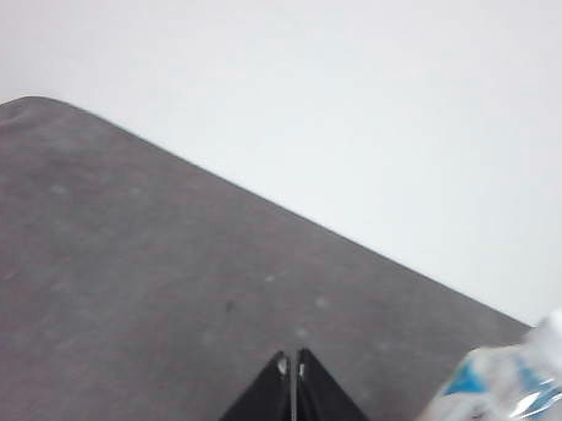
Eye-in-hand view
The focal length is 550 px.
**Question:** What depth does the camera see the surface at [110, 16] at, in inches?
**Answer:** About 27 in.

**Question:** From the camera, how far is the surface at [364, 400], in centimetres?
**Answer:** Roughly 48 cm from the viewpoint.

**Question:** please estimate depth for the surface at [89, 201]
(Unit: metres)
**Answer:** It's roughly 0.57 m from the lens.

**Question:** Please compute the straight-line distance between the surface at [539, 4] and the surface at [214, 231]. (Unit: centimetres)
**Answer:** Close to 43 cm.

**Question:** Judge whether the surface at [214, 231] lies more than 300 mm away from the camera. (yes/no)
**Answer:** Yes

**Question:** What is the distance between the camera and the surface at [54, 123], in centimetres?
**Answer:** 70 cm or so.

